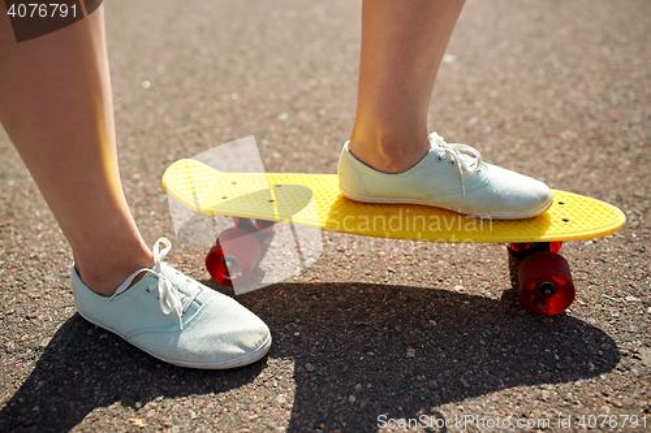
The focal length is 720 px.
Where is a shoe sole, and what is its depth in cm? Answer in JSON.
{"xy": [448, 208], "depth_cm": 87.4}
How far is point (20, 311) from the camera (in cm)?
87.6
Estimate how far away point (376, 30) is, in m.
0.83
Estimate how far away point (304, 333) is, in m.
0.84
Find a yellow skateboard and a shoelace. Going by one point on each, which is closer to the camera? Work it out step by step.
Yellow skateboard: at (389, 221), depth: about 87.2 cm
Shoelace: at (163, 284), depth: about 79.1 cm
Depths: 79.1 < 87.2
Closer: shoelace
